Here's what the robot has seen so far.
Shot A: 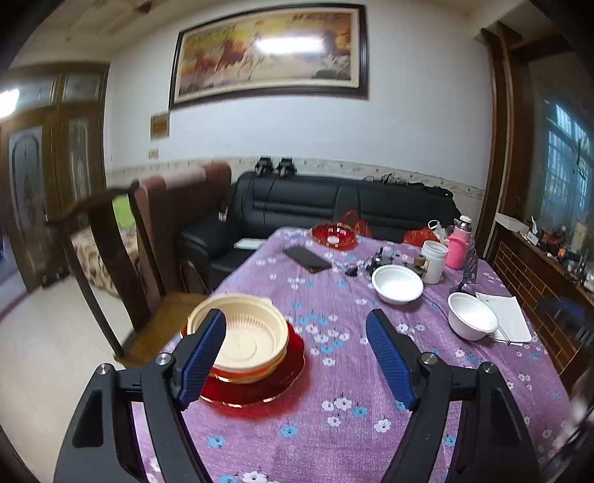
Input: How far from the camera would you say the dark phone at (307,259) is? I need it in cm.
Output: About 68.3 centimetres
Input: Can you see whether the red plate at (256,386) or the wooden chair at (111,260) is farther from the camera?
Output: The wooden chair
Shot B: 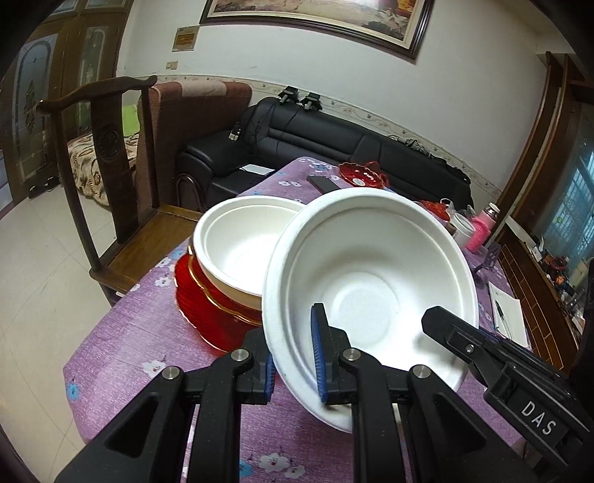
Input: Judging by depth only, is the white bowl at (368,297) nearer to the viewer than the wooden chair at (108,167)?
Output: Yes
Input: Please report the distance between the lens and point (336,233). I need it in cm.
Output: About 12.7 centimetres
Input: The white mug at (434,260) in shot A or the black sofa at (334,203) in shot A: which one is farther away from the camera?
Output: The black sofa
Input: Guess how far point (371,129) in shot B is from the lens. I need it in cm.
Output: About 153.0 centimetres
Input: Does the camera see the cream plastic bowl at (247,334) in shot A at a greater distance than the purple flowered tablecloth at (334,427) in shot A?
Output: Yes
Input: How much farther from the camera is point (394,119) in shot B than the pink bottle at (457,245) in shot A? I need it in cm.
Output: 79.8 centimetres
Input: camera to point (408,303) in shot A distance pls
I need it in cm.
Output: About 50.5 centimetres
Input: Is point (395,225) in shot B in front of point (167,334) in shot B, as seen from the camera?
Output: Yes
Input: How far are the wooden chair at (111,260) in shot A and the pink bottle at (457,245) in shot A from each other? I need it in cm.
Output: About 117.0 centimetres
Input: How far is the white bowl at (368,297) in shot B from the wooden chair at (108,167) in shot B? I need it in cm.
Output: About 71.1 centimetres
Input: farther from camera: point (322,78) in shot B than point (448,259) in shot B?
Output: Yes
